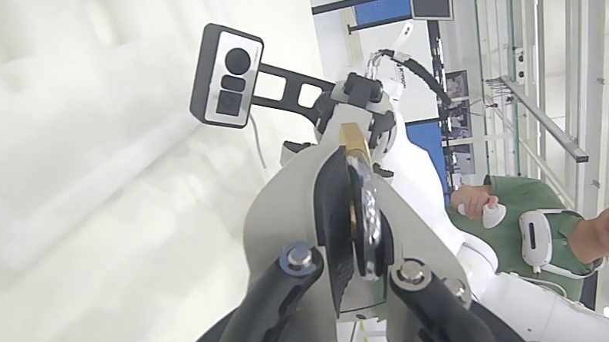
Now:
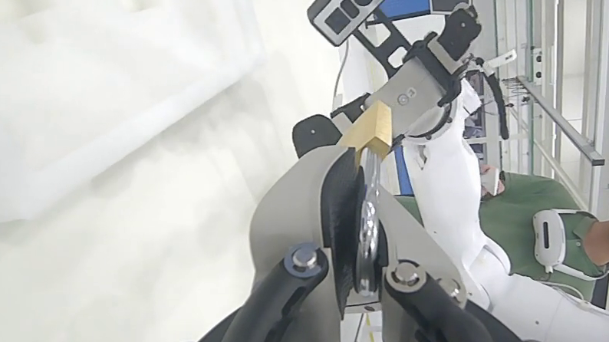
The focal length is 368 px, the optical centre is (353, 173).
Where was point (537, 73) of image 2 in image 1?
[519, 73]
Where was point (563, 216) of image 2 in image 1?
[548, 216]
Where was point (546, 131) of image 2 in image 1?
[531, 130]
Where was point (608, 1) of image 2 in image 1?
[586, 1]
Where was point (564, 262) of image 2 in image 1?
[552, 262]
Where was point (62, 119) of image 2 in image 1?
[45, 163]
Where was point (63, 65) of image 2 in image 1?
[44, 109]
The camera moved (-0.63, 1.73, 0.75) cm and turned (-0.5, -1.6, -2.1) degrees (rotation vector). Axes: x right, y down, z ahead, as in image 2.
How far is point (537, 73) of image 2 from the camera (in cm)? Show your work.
In image 1: (519, 73)
Lens distortion: small
With the camera's turn undone = (519, 73) rotated by (0.5, 1.6, 2.1) degrees = (536, 75)
Shift in y = 75 - 73 = 2 px, too small to triangulate
Depth by eye ≈ 495.4 cm
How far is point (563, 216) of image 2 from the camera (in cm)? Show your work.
In image 1: (548, 216)
Lens distortion: small
With the camera's turn undone = (548, 216) rotated by (0.5, 1.6, 2.1) degrees = (559, 221)
Shift in y = 221 - 216 = 5 px, too small to triangulate
Depth by eye ≈ 105.7 cm
